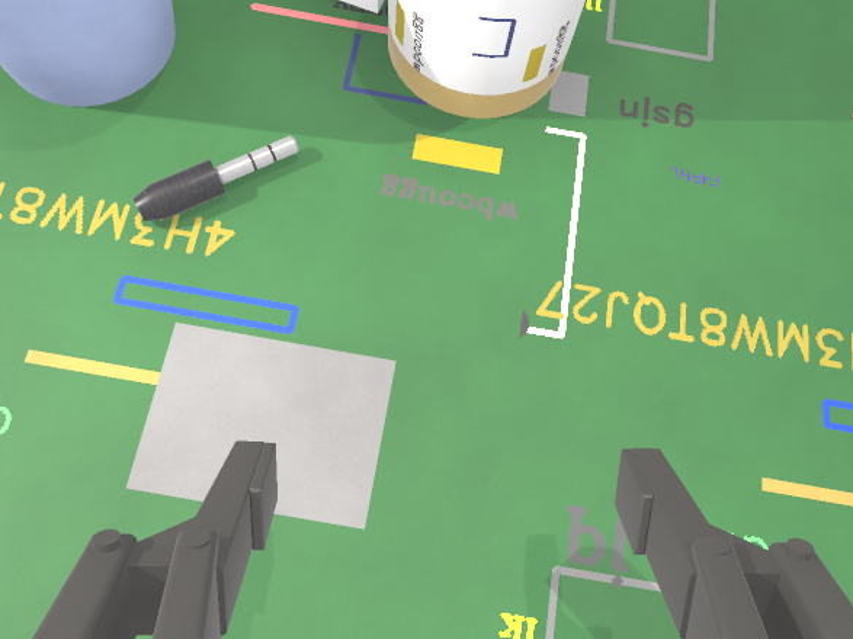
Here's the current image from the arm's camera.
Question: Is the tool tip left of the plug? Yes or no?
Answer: No

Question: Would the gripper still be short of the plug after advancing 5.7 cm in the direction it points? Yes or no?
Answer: Yes

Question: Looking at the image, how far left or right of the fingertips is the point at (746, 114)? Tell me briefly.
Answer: 12.2 cm right, approximately.

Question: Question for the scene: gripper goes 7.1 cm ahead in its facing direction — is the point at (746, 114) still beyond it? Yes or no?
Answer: Yes

